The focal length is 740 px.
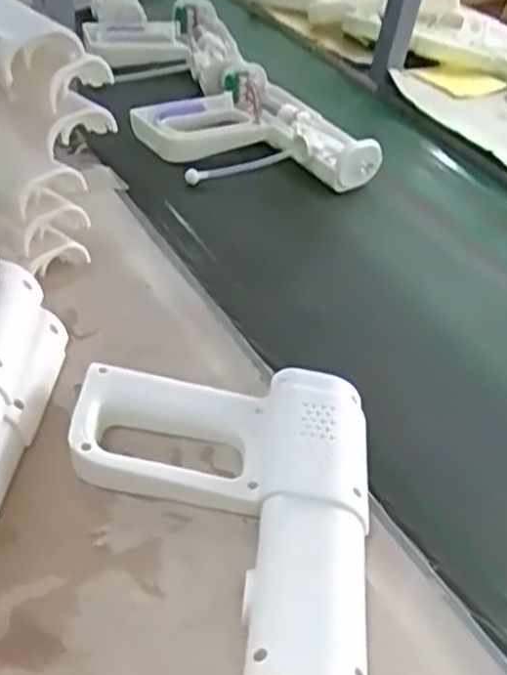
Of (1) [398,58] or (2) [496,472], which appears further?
(1) [398,58]

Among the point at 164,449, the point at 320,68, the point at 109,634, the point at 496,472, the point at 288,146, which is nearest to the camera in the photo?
the point at 109,634

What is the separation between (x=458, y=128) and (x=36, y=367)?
60.5 cm

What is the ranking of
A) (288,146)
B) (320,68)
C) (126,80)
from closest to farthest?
1. (288,146)
2. (126,80)
3. (320,68)

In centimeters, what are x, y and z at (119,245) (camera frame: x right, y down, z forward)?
(-10.9, -7.4, 60.2)

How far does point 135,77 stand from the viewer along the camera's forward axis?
89.5 centimetres

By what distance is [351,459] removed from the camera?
436 millimetres

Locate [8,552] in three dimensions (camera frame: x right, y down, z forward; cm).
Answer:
(-13.6, 12.0, 40.1)

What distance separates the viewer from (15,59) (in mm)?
485

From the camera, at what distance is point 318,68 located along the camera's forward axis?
1043mm

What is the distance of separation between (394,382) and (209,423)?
267 millimetres

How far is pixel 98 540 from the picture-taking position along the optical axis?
0.407 metres

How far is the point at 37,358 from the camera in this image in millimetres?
479

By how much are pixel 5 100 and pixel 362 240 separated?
352mm

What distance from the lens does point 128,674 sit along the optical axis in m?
0.354

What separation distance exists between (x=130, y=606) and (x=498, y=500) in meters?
0.423

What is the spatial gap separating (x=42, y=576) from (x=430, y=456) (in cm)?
41.0

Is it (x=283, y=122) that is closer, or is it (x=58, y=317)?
(x=58, y=317)

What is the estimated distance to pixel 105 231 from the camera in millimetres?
611

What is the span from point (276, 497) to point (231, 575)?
0.050 m

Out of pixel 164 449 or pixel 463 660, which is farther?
pixel 164 449

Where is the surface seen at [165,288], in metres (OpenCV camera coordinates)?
(-0.068, -0.037, 0.573)

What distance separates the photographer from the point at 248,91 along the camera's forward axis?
2.819 ft
